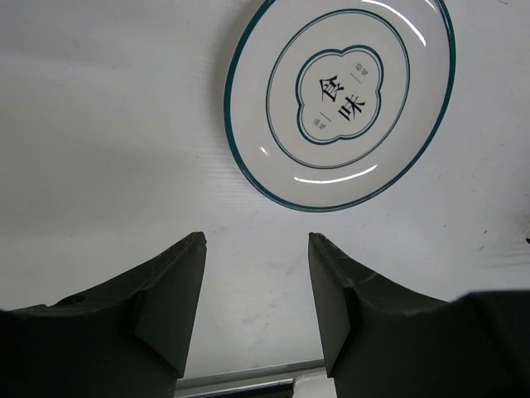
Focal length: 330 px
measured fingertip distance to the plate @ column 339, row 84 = 146 mm.
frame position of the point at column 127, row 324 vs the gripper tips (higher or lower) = Lower.
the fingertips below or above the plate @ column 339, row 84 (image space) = Below.
